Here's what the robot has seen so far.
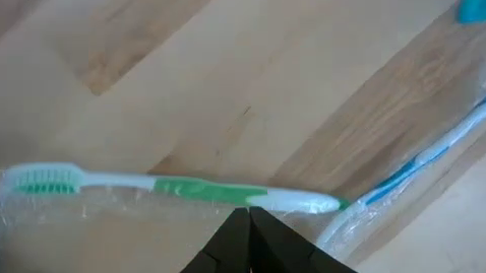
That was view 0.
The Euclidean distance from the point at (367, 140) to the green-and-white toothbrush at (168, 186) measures 121 millimeters.
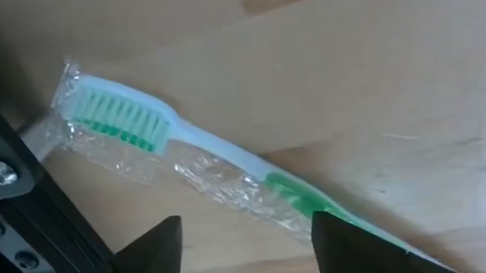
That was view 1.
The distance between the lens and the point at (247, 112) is 104 millimeters.
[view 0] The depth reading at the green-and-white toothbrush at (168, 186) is 170 millimeters.
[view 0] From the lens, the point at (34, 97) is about 143 millimeters away.
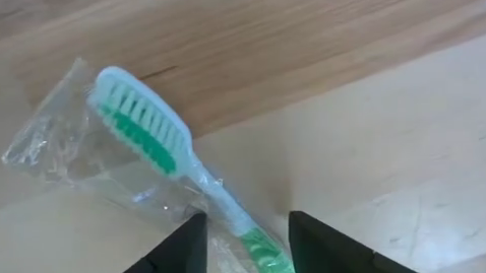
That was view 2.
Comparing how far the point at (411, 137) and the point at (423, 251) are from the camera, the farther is the point at (423, 251).
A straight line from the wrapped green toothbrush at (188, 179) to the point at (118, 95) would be 33 millimeters long.
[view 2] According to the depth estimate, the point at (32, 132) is 90 millimeters from the camera.
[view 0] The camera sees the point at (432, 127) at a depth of 215 millimeters.
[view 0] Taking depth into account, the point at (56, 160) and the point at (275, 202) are 118 millimeters apart.
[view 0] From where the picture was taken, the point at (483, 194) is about 243 millimeters away.
